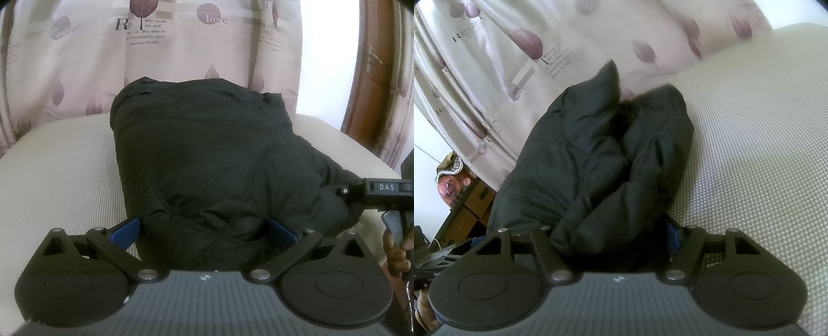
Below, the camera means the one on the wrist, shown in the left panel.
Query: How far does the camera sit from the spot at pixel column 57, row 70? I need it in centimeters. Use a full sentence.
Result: Looking through the camera, the spot at pixel column 57, row 70 is about 42 centimetres away.
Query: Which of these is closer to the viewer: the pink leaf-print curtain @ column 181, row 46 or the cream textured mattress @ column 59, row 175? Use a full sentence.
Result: In the depth comparison of the pink leaf-print curtain @ column 181, row 46 and the cream textured mattress @ column 59, row 175, the closer one is the cream textured mattress.
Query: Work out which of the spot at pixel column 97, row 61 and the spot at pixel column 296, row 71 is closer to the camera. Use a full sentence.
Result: Between the spot at pixel column 97, row 61 and the spot at pixel column 296, row 71, the lens is nearest to the spot at pixel column 97, row 61.
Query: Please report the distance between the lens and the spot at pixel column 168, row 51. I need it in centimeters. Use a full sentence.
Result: From the lens, the spot at pixel column 168, row 51 is about 50 centimetres away.
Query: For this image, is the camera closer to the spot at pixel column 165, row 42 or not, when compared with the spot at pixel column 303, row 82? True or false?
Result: true
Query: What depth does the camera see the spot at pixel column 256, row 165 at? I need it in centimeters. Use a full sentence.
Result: From the viewpoint of this photo, the spot at pixel column 256, row 165 is 17 centimetres away.
